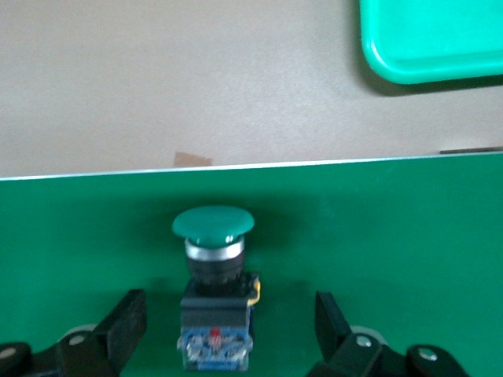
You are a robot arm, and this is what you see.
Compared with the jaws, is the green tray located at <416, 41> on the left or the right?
Confirmed: right.
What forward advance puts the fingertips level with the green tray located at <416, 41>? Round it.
Roughly 0.07 m.
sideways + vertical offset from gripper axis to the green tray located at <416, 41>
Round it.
You'd move 0.13 m right and 0.16 m up.
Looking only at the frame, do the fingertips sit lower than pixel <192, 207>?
Yes.
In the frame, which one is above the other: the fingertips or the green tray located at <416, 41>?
The green tray located at <416, 41> appears above the fingertips in the frame.
